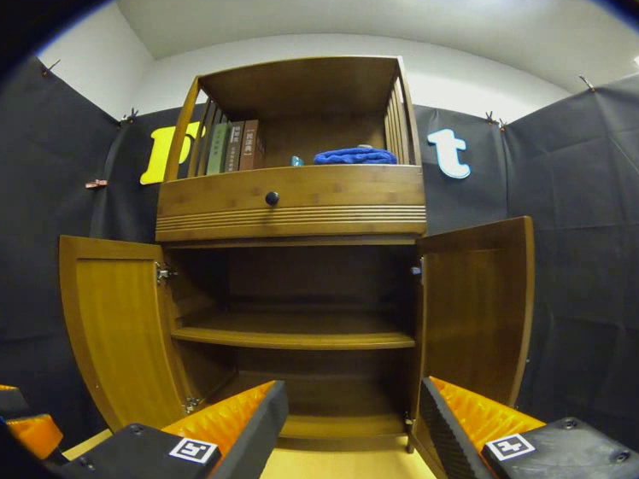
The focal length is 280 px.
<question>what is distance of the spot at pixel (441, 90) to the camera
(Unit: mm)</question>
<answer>1214</answer>
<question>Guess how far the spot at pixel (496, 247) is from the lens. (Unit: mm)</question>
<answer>254</answer>
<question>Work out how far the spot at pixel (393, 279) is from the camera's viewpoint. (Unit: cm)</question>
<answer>87.7</answer>
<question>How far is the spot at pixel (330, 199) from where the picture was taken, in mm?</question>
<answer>502</answer>
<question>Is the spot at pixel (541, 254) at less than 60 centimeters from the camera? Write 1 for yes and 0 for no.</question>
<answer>0</answer>
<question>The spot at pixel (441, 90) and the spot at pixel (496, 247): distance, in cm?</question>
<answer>144.3</answer>
